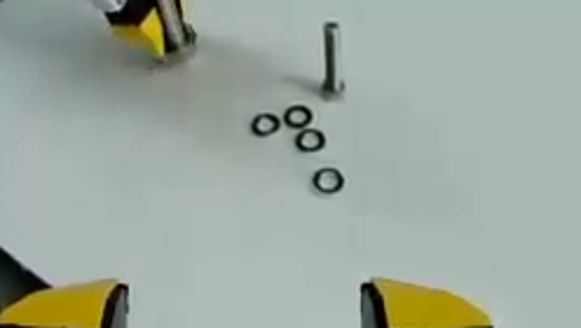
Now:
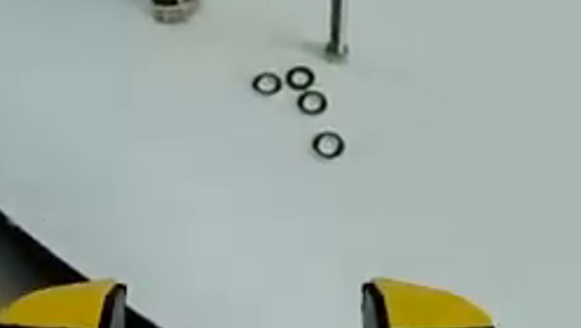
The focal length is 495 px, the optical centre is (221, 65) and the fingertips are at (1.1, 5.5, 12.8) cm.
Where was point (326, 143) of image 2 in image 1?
[325, 179]
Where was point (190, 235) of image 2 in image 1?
[193, 273]
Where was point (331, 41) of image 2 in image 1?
[326, 78]
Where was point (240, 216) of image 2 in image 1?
[241, 254]
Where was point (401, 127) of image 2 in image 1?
[398, 155]
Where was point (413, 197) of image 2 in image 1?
[412, 226]
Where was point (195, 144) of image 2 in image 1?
[197, 185]
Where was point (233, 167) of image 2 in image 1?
[234, 207]
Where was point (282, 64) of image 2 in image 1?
[280, 104]
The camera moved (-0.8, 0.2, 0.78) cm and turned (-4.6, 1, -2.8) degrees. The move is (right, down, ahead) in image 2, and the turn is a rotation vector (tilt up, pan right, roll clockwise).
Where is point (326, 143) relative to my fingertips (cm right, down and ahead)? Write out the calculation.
Same point in image 1: (325, 179)
Lens distortion: small
Corrected for the turn = (325, 179) rotated by (4.6, -1, 2.8) degrees = (310, 142)
Parallax in x = 310 - 326 = -16 px
Pixels from centre = 310 - 221 = 89 px
Depth = (focal length × move right - pixels from centre × move ahead) / parallax = (495 × (-0.8) - 89 × 0.78) / (-16) = (-396 - 69.42) / (-16) = -465.42 / (-16) = 29.1 cm
Right of the camera ≈ 6.3 cm
Down from the camera ≈ 4.7 cm
From the fingertips = (right, down, depth) - fingertips = (6.3, 4.7, 29.1) - (1.1, 5.5, 12.8) = (5.2, -0.8, 16.3) cm
Is that point where the fingertips would close? no
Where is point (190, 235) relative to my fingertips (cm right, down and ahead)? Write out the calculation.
Same point in image 1: (193, 273)
Lens distortion: noticeable, but triangulation still works here
Corrected for the turn = (193, 273) rotated by (4.6, -1, 2.8) degrees = (176, 226)
Parallax in x = 176 - 190 = -14 px
Pixels from centre = 176 - 221 = -45 px
Depth = (focal length × move right - pixels from centre × move ahead) / parallax = (495 × (-0.8) - (-45) × 0.78) / (-14) = (-396 - (-35.1)) / (-14) = -360.9 / (-14) = 25.8 cm
Right of the camera ≈ -1.7 cm
Down from the camera ≈ 9.2 cm
From the fingertips = (right, down, depth) - fingertips = (-1.7, 9.2, 25.8) - (1.1, 5.5, 12.8) = (-2.8, 3.7, 13.0) cm
Is that point where the fingertips would close? no
